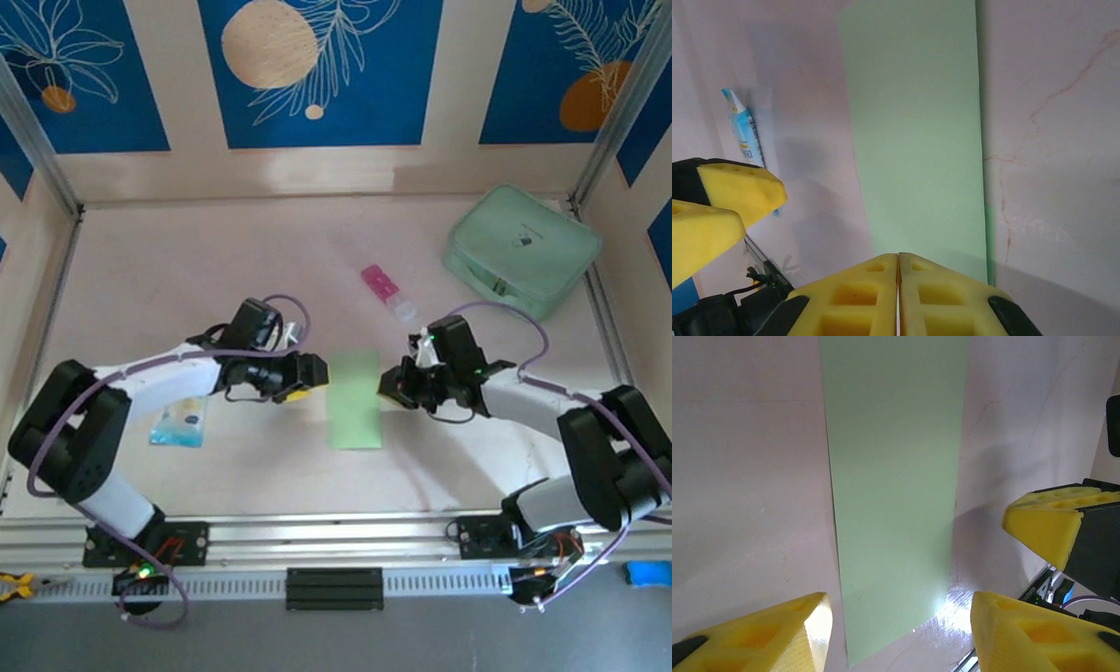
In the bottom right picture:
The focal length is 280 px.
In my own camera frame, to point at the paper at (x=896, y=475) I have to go up.
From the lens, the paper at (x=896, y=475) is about 15.7 cm away.
